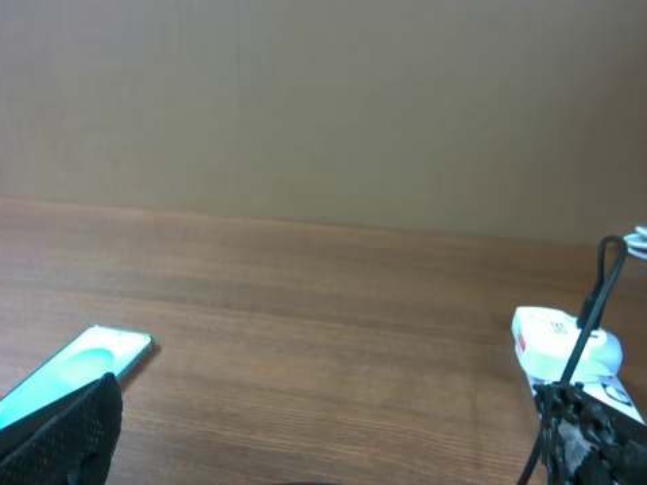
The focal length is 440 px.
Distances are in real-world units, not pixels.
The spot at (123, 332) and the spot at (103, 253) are 0.19m apart.
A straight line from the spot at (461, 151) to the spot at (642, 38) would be 0.24m long.
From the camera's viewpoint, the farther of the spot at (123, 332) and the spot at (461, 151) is the spot at (461, 151).
